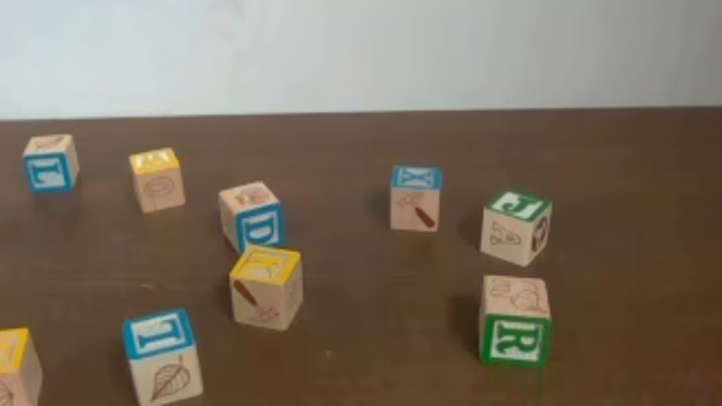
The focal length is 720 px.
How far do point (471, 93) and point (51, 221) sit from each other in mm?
348

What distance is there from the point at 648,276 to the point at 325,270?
18.2 cm

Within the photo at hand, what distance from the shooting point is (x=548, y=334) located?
343 millimetres

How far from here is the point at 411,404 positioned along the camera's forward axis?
33.2 cm

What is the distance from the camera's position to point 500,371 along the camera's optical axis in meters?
0.350

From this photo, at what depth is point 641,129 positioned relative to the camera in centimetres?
57.6

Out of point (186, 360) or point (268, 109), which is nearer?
point (186, 360)

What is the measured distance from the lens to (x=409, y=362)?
354 mm

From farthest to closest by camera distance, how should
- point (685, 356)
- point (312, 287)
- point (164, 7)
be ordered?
point (164, 7) > point (312, 287) > point (685, 356)

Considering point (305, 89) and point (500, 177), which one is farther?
point (305, 89)

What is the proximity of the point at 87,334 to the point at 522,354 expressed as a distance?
224mm

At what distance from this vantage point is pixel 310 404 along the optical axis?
331mm

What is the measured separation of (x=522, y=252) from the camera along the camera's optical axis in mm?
420

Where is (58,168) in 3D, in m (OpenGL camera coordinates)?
(-0.218, 0.024, -0.499)

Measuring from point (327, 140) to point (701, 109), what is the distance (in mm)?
309

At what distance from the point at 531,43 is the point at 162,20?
301 mm

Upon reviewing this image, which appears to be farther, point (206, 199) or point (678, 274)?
point (206, 199)

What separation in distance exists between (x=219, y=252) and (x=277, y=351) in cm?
9.9

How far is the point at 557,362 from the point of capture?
0.355 m

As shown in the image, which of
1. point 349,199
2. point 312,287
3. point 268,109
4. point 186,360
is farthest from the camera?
point 268,109

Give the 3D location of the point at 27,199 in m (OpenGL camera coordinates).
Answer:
(-0.239, 0.002, -0.497)

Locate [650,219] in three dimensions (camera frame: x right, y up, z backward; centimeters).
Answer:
(18.1, -1.0, -46.5)

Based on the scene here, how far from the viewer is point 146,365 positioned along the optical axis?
31.8cm
